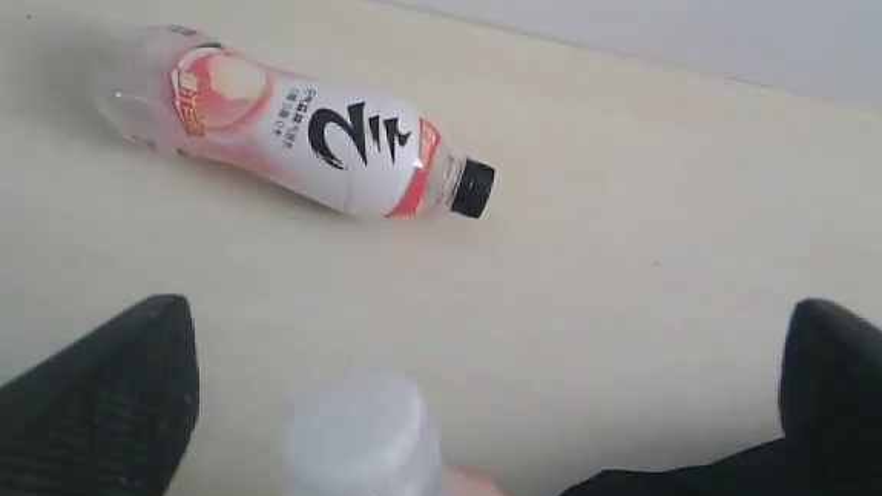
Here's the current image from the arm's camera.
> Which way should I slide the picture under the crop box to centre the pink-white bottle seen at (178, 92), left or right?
right
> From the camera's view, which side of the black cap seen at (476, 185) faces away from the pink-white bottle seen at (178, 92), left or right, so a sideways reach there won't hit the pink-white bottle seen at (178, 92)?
right
